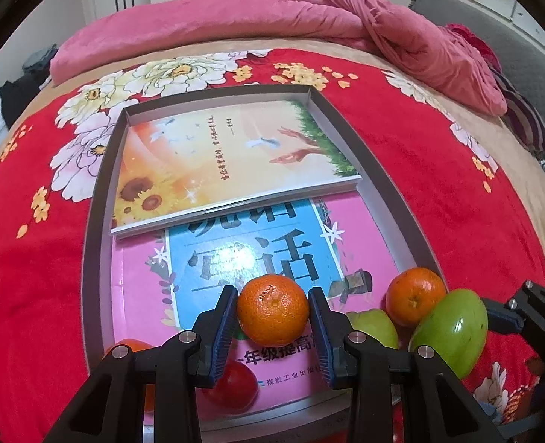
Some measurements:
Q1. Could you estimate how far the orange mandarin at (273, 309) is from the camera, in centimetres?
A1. Depth: 10.2 centimetres.

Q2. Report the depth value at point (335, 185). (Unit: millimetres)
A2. Maybe 181 millimetres.

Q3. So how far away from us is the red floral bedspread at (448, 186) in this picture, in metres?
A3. Maybe 0.213 metres.

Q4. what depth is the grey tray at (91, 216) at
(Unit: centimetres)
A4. Around 12.7 centimetres.

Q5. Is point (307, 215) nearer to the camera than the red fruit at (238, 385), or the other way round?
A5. The red fruit at (238, 385) is in front.

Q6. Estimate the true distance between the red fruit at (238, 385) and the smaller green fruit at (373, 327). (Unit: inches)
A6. 2.9 inches

